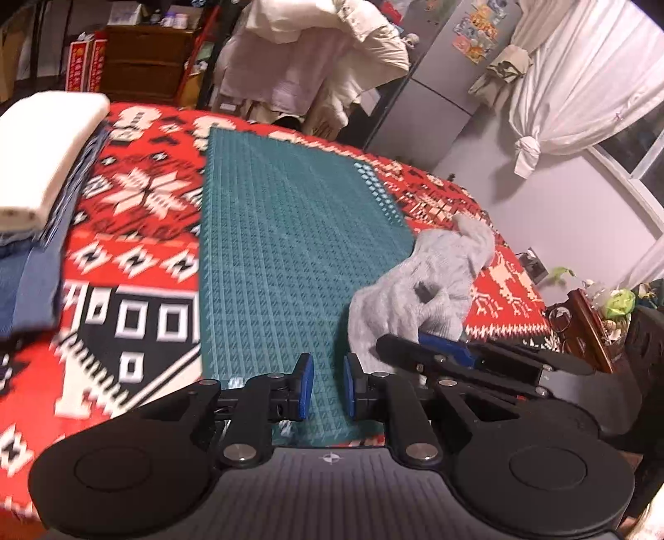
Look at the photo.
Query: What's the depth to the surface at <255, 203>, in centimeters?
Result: From the viewpoint of this photo, the surface at <255, 203> is 34 centimeters away.
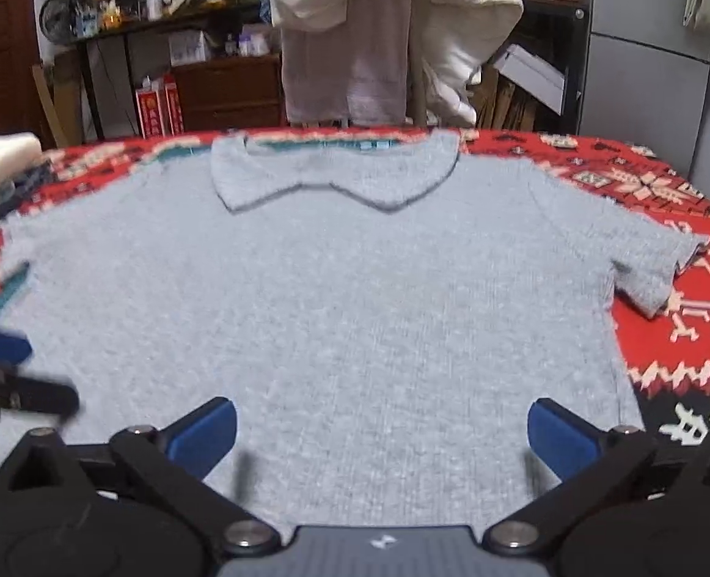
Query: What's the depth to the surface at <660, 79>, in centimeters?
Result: From the viewpoint of this photo, the surface at <660, 79> is 120 centimeters away.
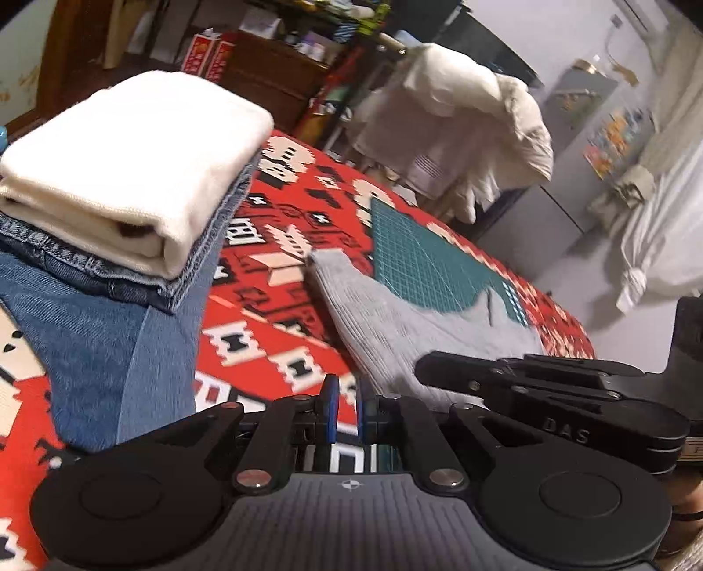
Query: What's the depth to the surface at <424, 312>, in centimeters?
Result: From the viewpoint of this photo, the surface at <424, 312> is 30 centimeters away.
